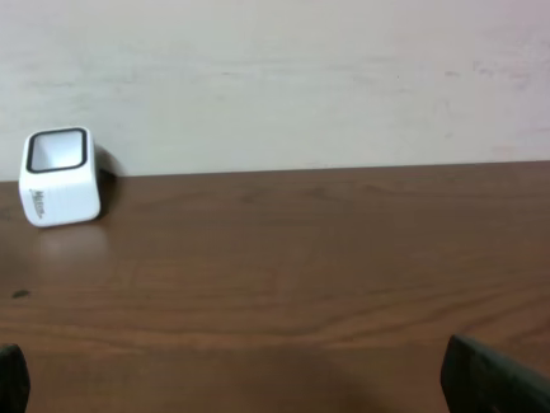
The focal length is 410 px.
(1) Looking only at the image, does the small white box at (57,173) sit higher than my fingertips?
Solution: Yes.
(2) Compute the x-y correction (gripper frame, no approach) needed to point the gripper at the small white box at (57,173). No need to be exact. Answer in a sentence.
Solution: The gripper should go 8 inches to the left and 3 inches down.
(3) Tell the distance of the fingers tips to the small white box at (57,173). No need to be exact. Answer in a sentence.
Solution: I estimate 17 inches.
